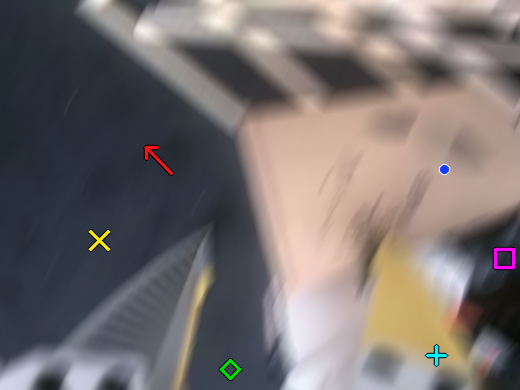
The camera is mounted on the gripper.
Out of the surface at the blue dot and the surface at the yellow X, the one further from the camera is the surface at the yellow X.
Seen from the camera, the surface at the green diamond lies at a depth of twenty-four centimetres.
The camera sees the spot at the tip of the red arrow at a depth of seventeen centimetres.
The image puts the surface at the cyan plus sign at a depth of eight centimetres.
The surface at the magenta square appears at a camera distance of twenty-two centimetres.
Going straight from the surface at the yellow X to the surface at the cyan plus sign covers sixteen centimetres.
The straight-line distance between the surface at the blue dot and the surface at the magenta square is eleven centimetres.
